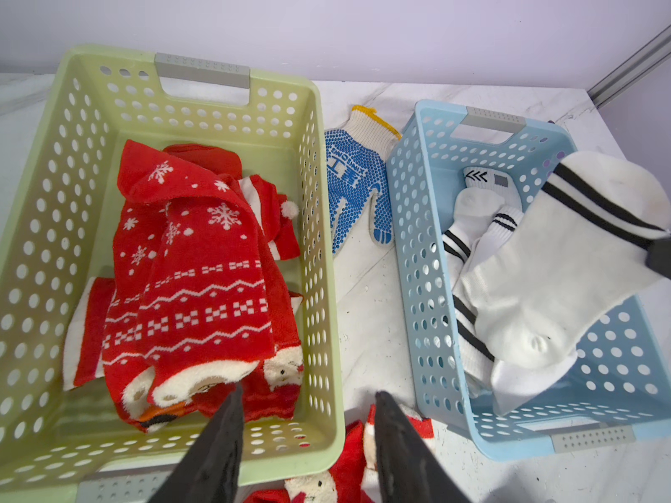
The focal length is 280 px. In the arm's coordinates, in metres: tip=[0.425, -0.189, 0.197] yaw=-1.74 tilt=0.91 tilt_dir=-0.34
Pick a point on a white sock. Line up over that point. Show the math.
White sock: at (488, 179)
Where the gripper would land: (273, 394)
Error right in the picture ≈ 0.265 m
Error up in the picture ≈ 0.236 m
Picture right, in the arm's axes = (cos(yaw), sin(yaw)) = (cos(-1.74), sin(-1.74)) = (-0.168, -0.986)
Picture up, in the arm's axes = (-sin(yaw), cos(yaw)) = (0.986, -0.168)
Move = error right × picture right + error up × picture up = 0.265 × (-0.168, -0.986) + 0.236 × (0.986, -0.168) = (0.188, -0.301) m
New position = tip + move = (0.425, -0.189) + (0.188, -0.301) = (0.613, -0.490) m
Distance to move = √(0.188² + (-0.301)²) = 0.355 m
Lined up already (within 0.02 m)? 0.355 ≥ 0.02, so no
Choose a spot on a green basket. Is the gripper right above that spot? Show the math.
Green basket: at (24, 437)
Where the gripper would land: (273, 394)
Error right in the picture ≈ -0.159 m
Error up in the picture ≈ -0.023 m
Picture right, in the arm's axes = (cos(yaw), sin(yaw)) = (cos(-1.74), sin(-1.74)) = (-0.168, -0.986)
Picture up, in the arm's axes = (-sin(yaw), cos(yaw)) = (0.986, -0.168)
Move = error right × picture right + error up × picture up = -0.159 × (-0.168, -0.986) + (-0.023) × (0.986, -0.168) = (0.004, 0.161) m
New position = tip + move = (0.425, -0.189) + (0.004, 0.161) = (0.429, -0.028) m
Distance to move = √(0.004² + 0.161²) = 0.161 m
Lined up (within 0.02 m)? 0.161 ≥ 0.02, so no
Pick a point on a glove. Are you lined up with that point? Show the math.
Glove: at (360, 143)
Where the gripper would land: (273, 394)
Error right in the picture ≈ 0.093 m
Error up in the picture ≈ 0.265 m
Picture right, in the arm's axes = (cos(yaw), sin(yaw)) = (cos(-1.74), sin(-1.74)) = (-0.168, -0.986)
Picture up, in the arm's axes = (-sin(yaw), cos(yaw)) = (0.986, -0.168)
Move = error right × picture right + error up × picture up = 0.093 × (-0.168, -0.986) + 0.265 × (0.986, -0.168) = (0.246, -0.136) m
New position = tip + move = (0.425, -0.189) + (0.246, -0.136) = (0.671, -0.325) m
Distance to move = √(0.246² + (-0.136)²) = 0.281 m
Lined up (within 0.02 m)? 0.281 ≥ 0.02, so no
